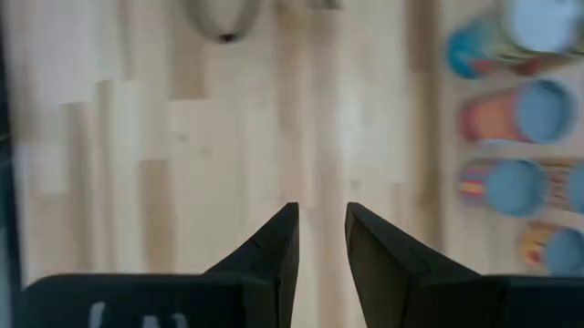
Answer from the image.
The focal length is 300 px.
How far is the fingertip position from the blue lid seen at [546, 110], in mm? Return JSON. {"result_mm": 305}
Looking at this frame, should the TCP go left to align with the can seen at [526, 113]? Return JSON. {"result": false}
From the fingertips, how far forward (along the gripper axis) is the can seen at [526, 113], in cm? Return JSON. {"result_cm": 19.0}
